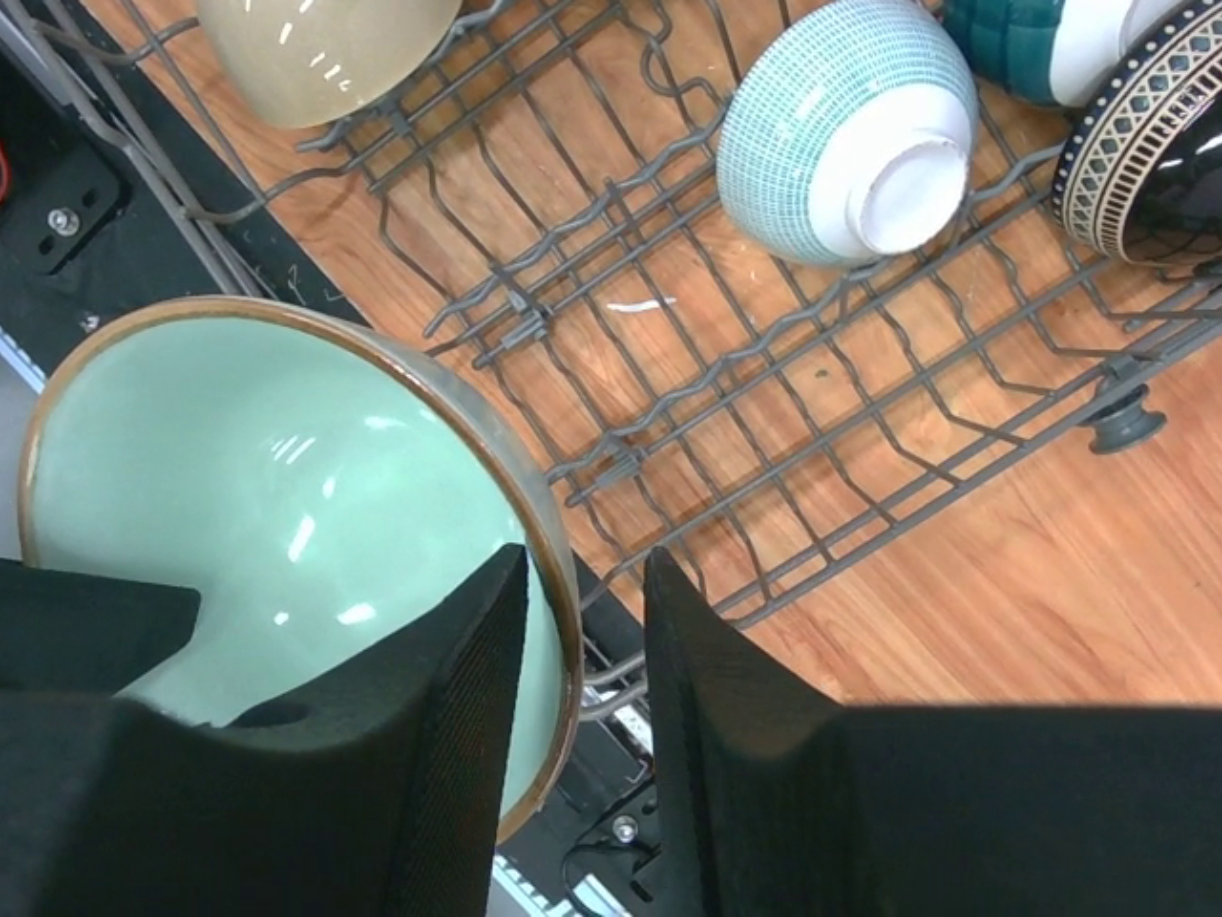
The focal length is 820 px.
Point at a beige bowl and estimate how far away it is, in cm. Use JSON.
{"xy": [316, 56], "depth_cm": 32.5}
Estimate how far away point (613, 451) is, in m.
0.417
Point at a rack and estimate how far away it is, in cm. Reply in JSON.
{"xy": [793, 402], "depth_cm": 40.7}
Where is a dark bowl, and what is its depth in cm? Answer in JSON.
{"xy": [1215, 148], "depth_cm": 28.7}
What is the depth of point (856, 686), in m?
0.432
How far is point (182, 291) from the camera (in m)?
0.424
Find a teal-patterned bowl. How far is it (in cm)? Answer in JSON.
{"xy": [850, 125], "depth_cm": 30.0}
